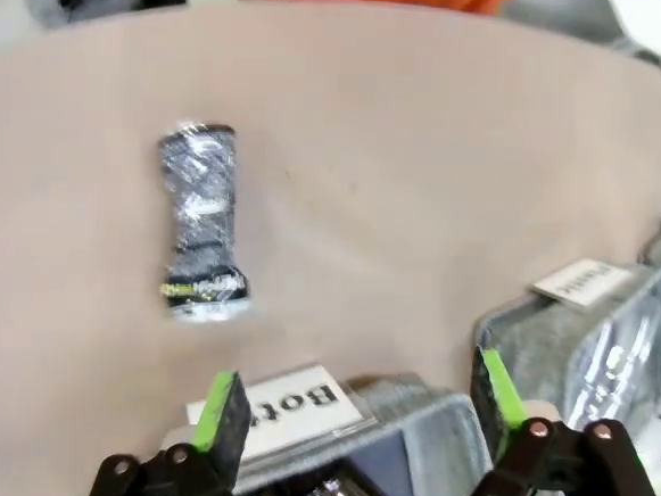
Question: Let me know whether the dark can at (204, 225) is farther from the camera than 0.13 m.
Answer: yes

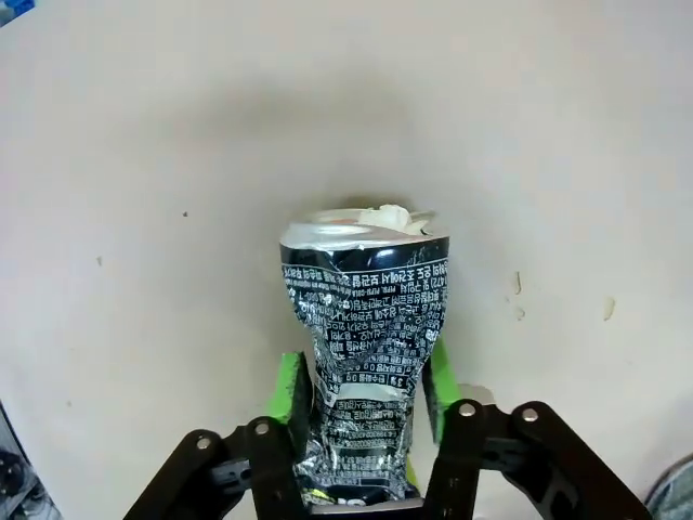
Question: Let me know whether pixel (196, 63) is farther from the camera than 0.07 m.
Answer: yes

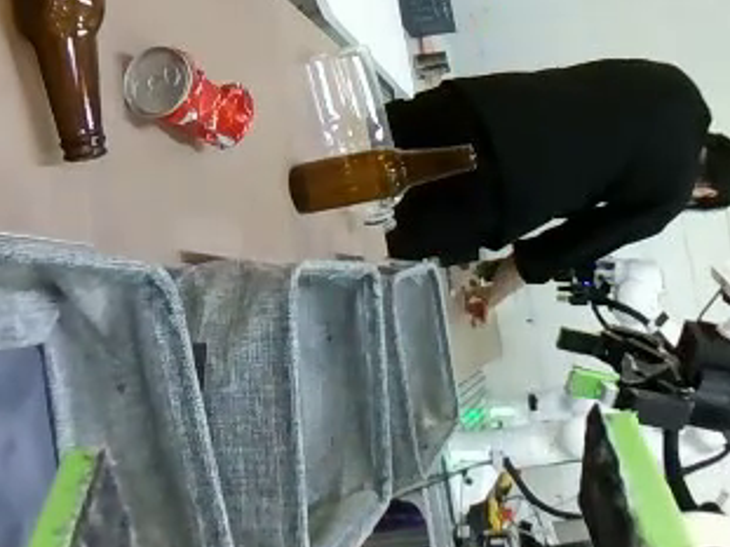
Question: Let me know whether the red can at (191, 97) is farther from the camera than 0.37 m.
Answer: yes

